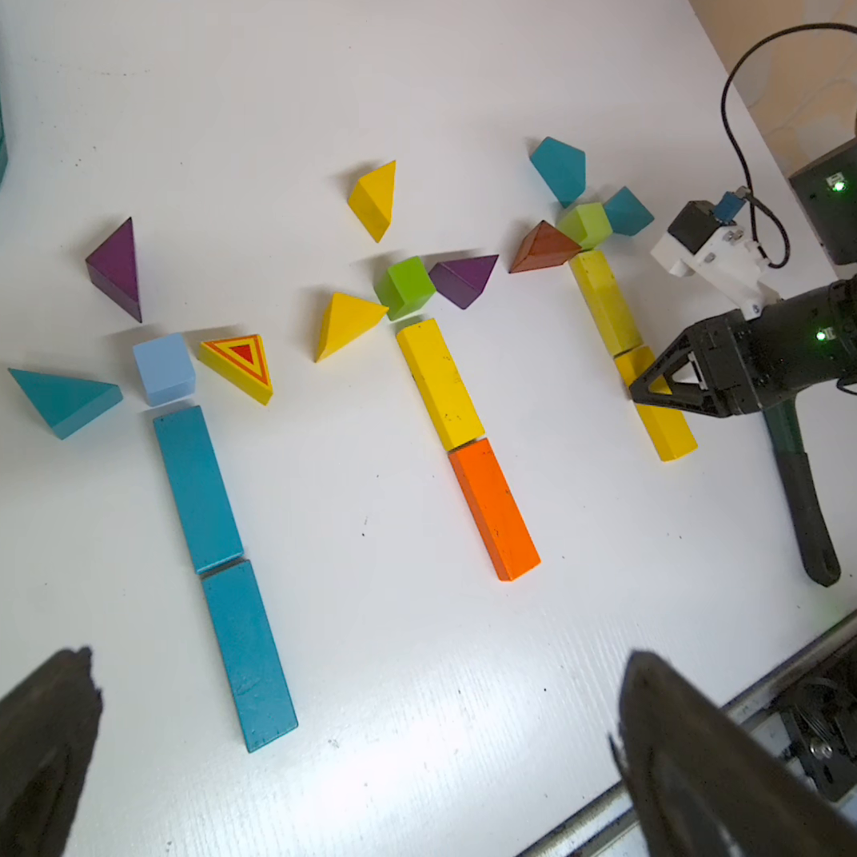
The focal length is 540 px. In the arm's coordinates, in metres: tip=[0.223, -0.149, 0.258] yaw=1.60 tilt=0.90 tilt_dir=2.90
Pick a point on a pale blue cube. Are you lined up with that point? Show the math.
Pale blue cube: at (163, 368)
Spot straight below the gripper: (228, 631)
Error right in the image: about -0.051 m
Error up in the image: about 0.135 m
Image right, in the arm's axes = (cos(yaw), sin(yaw)) = (cos(1.60), sin(1.60)) = (-0.029, 1.000)
Image up, in the arm's axes = (-sin(yaw), cos(yaw)) = (-1.000, -0.029)
Move = error right * image right + error up * image up = -0.051 * (-0.029, 1.000) + 0.135 * (-1.000, -0.029) = (-0.134, -0.055) m
Goal = tip + move = (0.223, -0.149) + (-0.134, -0.055) = (0.089, -0.204) m
Distance to move = sqrt((-0.134)^2 + (-0.055)^2) = 0.145 m
Lined up (within 0.02 m)? 0.145 >= 0.02, so no
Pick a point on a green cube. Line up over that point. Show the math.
Green cube: at (407, 287)
Spot straight below the gripper: (228, 631)
Error right in the image: about 0.106 m
Error up in the image: about 0.213 m
Image right, in the arm's axes = (cos(yaw), sin(yaw)) = (cos(1.60), sin(1.60)) = (-0.029, 1.000)
Image up, in the arm's axes = (-sin(yaw), cos(yaw)) = (-1.000, -0.029)
Move = error right * image right + error up * image up = 0.106 * (-0.029, 1.000) + 0.213 * (-1.000, -0.029) = (-0.216, 0.100) m
Goal = tip + move = (0.223, -0.149) + (-0.216, 0.100) = (0.007, -0.049) m
Distance to move = sqrt((-0.216)^2 + 0.100^2) = 0.238 m
Lined up before moving (within 0.02 m)? 0.238 >= 0.02, so no
